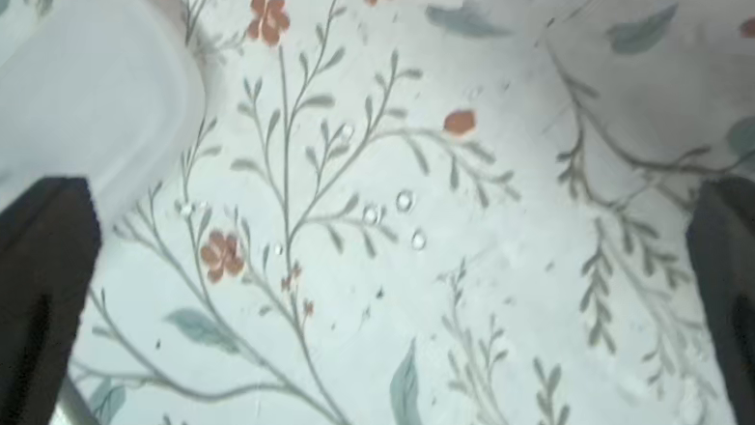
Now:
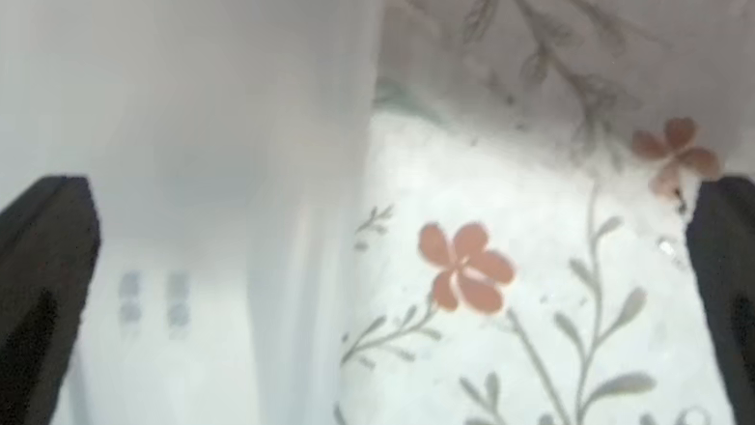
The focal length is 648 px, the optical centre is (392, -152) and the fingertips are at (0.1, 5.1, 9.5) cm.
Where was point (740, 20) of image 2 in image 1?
out of view
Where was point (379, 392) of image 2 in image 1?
[205, 78]
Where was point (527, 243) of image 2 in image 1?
[300, 11]
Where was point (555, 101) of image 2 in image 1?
out of view
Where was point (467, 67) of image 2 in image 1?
out of view
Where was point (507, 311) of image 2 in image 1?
[279, 45]
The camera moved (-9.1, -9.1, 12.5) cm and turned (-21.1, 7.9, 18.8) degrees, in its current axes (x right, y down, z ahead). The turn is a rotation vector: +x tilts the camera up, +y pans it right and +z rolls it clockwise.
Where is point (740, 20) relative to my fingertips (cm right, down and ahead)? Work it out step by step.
Match in image 1: out of view, so can't triangulate
Estimated depth ≈ 11.7 cm
Right of the camera ≈ 6.3 cm
Down from the camera ≈ 2.9 cm
Offset = (right, down, depth) - fingertips = (6.3, 2.9, 11.7) - (0.1, 5.1, 9.5) = (6.2, -2.2, 2.2) cm
Between the fingers? no
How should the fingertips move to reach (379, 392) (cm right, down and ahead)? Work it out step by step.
Match in image 1: (205, 78)
Lens distortion: small
Corrected for the turn = (205, 78) rotated by (21.1, -7.9, -18.8) degrees = (167, -102)
Shift in y = -102 - 392 = -494 px
Pixels from centre = -102 - (-152) = 50 px
Depth = (focal length · move down - pixels from centre · move ahead) / shift = (648 · (-9.1) - 50 · 12.5) / (-494) = (-5896.8 - 625) / (-494) = -6521.8 / (-494) = 13.2 cm
Right of the camera ≈ -0.3 cm
Down from the camera ≈ 10.3 cm
Offset = (right, down, depth) - fingertips = (-0.3, 10.3, 13.2) - (0.1, 5.1, 9.5) = (-0.4, 5.2, 3.7) cm
Between the fingers? no
